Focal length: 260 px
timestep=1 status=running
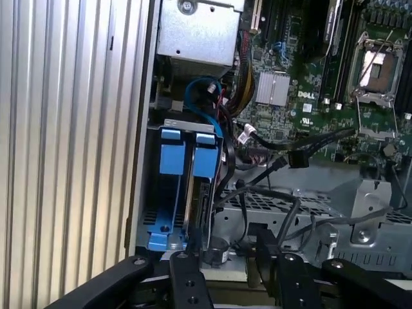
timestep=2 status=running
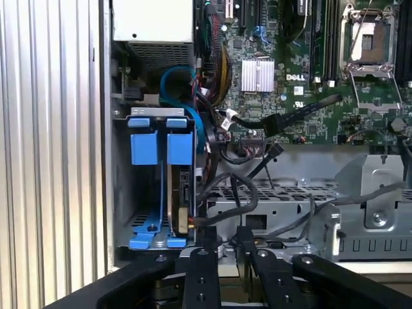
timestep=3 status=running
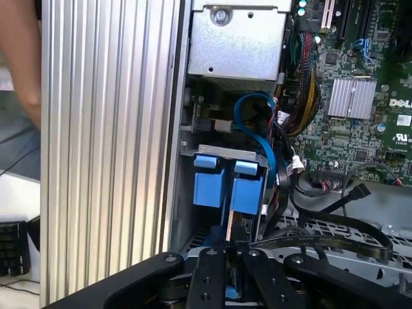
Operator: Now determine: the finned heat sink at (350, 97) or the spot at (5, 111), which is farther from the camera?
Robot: the spot at (5, 111)
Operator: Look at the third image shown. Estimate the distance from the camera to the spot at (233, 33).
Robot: 0.171 m
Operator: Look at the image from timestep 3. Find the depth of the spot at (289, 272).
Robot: 0.102 m
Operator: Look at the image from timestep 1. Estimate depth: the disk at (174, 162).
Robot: 0.225 m
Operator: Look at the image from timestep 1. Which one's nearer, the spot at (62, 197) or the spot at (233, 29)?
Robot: the spot at (233, 29)
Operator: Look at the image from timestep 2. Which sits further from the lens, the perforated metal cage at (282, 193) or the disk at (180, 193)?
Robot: the perforated metal cage
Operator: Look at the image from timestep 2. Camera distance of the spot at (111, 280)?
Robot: 0.094 m
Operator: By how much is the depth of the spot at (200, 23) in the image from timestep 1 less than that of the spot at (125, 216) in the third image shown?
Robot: 0.199 m
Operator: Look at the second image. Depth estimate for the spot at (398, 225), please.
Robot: 0.289 m
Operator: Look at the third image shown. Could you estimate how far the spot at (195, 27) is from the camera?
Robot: 0.176 m
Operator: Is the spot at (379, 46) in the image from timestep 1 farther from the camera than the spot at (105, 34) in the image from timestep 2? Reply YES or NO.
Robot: YES
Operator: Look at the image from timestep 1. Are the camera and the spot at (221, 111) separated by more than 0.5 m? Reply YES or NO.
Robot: NO
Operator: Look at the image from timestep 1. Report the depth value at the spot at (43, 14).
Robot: 0.334 m
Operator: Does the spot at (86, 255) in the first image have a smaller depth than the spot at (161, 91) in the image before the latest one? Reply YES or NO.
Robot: NO
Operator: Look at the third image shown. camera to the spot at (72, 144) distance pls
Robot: 0.408 m
